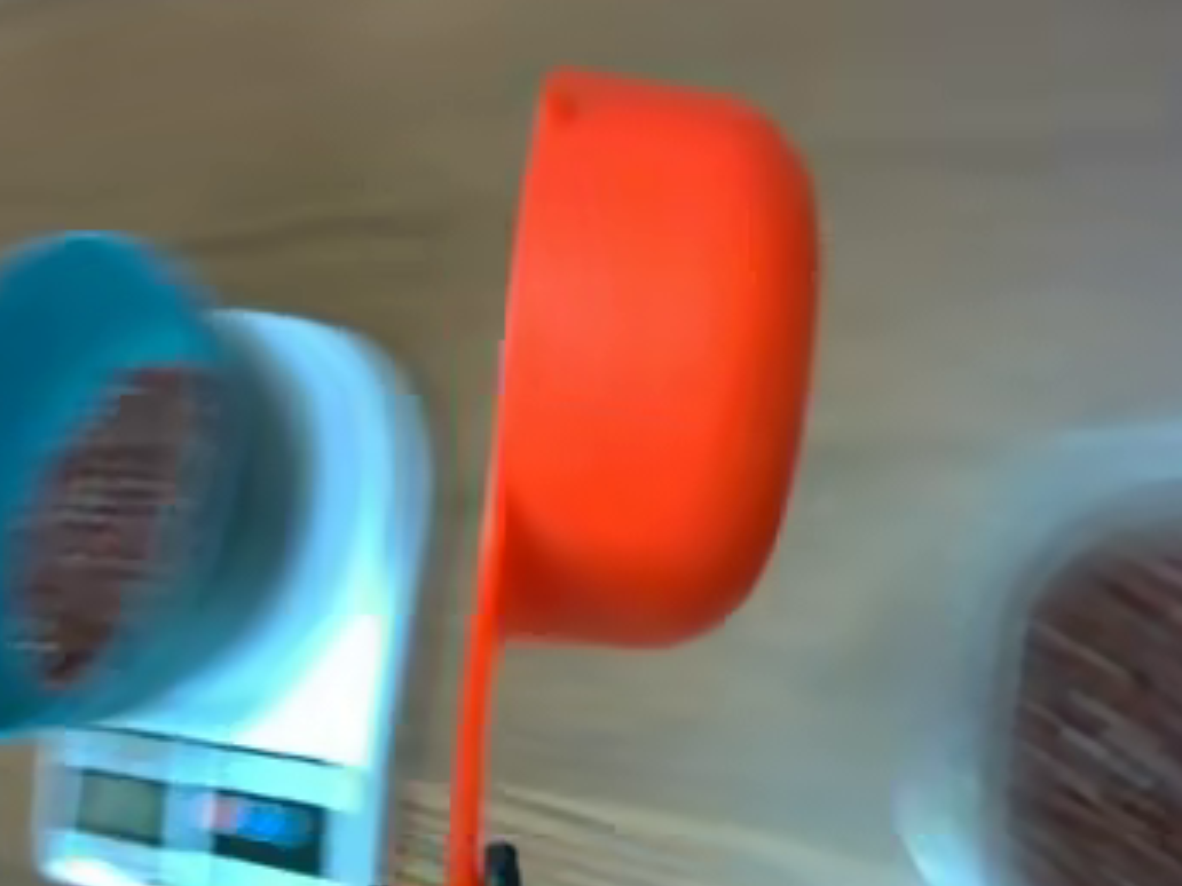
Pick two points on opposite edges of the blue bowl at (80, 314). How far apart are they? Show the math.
True size ≈ 16.9 cm
Edge pixels: (13, 732), (108, 236)
Size in the image = √((108 − 13)² + (732 − 236)²) = 505 px
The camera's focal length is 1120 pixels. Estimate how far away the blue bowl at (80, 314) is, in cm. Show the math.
Distance from the camera = focal length × true size ÷ size in the image = 1120 × 16.9 ÷ 505 = 37.5 cm
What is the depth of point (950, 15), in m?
0.340
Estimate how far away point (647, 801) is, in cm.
33.5
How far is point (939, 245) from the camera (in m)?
0.326
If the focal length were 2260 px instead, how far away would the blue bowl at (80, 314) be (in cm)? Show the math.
Distance from the camera = focal length × true size ÷ size in the image = 2260 × 16.9 ÷ 505 = 75.6 cm
